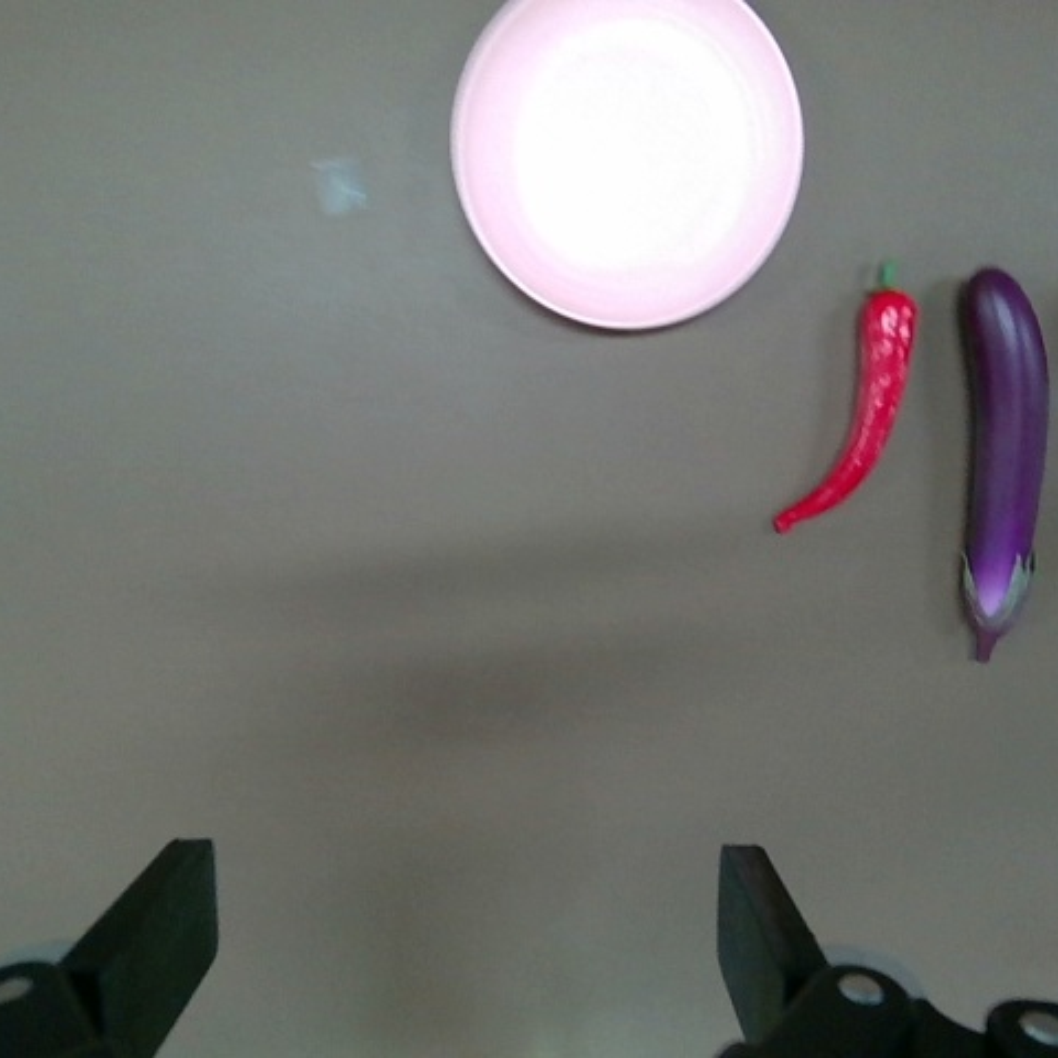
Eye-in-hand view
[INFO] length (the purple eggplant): 8.8 inches
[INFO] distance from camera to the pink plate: 19.5 inches
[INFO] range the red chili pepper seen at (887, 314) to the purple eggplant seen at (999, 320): 2.6 inches
